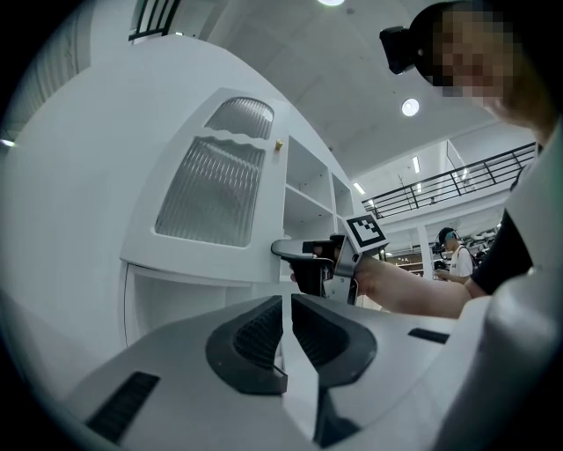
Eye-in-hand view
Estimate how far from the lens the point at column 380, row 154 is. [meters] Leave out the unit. 3.56
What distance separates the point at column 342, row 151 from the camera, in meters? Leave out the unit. 4.58
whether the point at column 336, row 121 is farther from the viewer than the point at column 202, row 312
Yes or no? yes
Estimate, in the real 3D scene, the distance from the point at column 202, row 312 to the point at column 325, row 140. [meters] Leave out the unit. 5.55
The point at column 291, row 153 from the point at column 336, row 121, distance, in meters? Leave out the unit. 4.70
